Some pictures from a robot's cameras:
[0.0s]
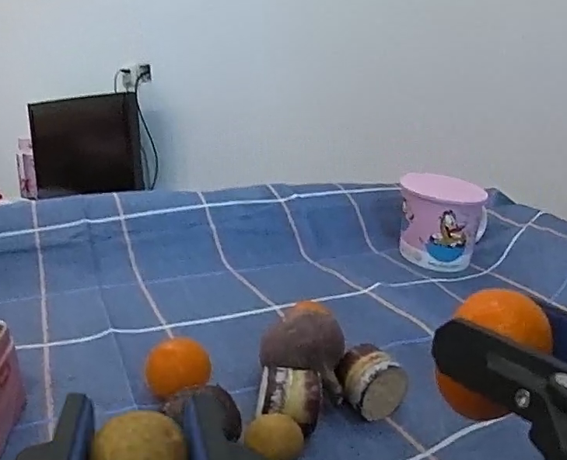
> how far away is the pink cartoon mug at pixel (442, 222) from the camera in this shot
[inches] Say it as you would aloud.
Nineteen inches.
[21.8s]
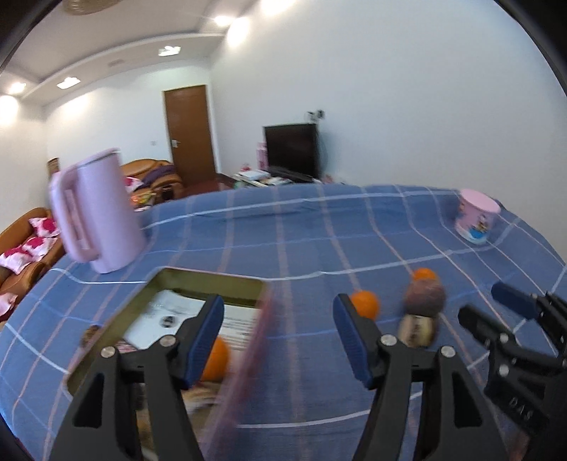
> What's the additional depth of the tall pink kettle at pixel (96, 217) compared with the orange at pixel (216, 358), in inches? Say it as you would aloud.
Five inches.
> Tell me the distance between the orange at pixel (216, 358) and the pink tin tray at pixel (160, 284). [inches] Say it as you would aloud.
Six inches.
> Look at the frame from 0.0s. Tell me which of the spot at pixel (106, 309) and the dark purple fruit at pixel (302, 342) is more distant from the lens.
The spot at pixel (106, 309).
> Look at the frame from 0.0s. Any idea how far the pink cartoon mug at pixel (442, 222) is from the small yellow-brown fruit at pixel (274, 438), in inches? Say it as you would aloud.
Thirteen inches.
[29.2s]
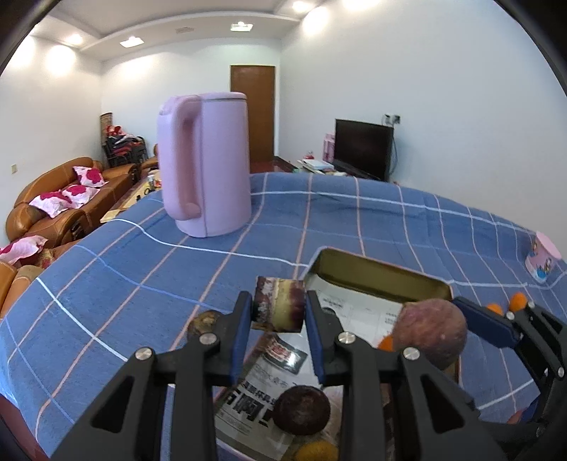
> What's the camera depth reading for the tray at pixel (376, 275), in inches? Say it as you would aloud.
Eight inches.
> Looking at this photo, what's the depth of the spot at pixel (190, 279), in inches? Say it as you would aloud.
Nine inches.
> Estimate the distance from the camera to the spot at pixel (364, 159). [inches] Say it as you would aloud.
Sixty-three inches.
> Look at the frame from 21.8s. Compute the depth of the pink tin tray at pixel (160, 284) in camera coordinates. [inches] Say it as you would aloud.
Ten inches.
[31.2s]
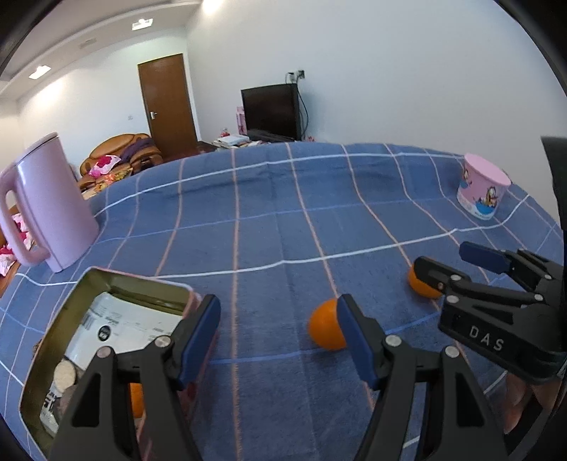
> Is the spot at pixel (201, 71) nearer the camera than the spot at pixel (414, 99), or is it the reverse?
The spot at pixel (414, 99).
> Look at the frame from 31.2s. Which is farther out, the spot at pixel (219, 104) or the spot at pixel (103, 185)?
The spot at pixel (219, 104).
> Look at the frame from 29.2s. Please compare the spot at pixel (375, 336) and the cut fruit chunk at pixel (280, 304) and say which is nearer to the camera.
The cut fruit chunk at pixel (280, 304).
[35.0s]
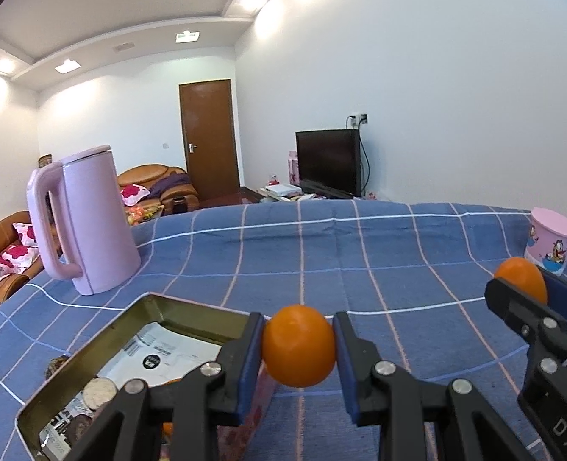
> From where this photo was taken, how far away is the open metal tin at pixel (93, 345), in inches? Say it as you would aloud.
Six inches.
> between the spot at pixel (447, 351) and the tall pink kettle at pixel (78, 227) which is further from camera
The tall pink kettle at pixel (78, 227).
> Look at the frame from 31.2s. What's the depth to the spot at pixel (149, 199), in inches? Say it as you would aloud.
Twelve inches.
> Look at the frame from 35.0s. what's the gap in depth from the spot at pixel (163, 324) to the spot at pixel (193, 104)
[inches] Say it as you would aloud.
One hundred thirty-seven inches.
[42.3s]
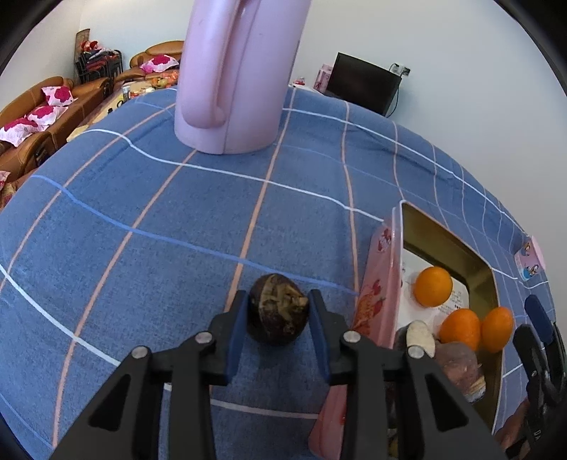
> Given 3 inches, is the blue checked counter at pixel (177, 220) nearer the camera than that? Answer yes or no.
No.
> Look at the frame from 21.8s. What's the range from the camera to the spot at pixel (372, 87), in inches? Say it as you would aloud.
Thirty-nine inches.
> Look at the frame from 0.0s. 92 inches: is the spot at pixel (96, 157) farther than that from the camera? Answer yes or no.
No.
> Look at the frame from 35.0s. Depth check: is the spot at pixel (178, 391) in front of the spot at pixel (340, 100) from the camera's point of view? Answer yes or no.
Yes.
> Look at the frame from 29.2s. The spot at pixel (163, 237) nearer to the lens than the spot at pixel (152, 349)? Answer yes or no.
No.
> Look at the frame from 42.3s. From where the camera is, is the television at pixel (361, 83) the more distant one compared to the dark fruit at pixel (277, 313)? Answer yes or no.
Yes.
